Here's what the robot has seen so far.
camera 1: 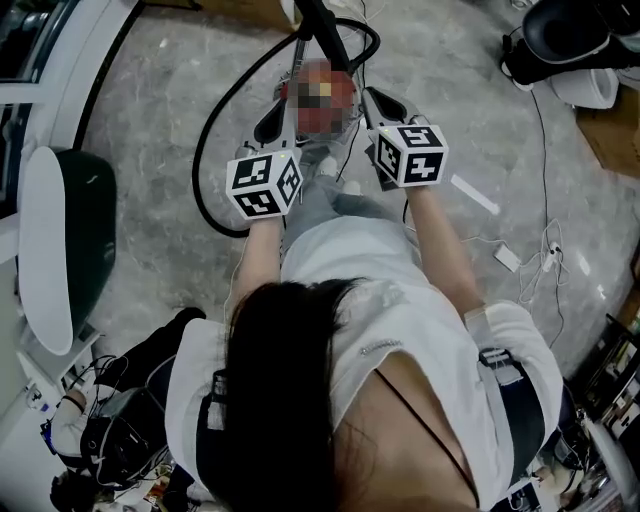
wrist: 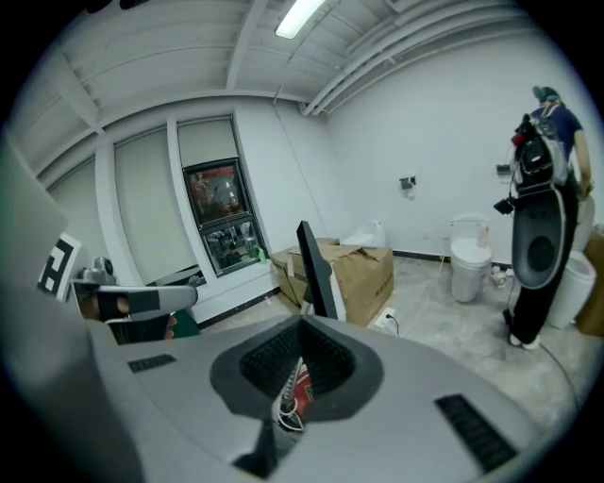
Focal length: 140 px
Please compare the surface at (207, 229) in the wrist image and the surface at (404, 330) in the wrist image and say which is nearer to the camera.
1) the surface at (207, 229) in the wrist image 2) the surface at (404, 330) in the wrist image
2
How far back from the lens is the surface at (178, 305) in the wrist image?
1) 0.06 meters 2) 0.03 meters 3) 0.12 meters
3
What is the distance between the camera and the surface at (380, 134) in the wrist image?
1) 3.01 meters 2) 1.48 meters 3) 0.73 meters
2
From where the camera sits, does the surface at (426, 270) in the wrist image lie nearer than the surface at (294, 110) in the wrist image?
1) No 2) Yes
2
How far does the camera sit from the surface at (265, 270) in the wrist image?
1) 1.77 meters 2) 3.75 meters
1
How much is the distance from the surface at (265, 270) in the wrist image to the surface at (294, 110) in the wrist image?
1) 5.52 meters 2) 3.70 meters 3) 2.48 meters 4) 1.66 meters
3
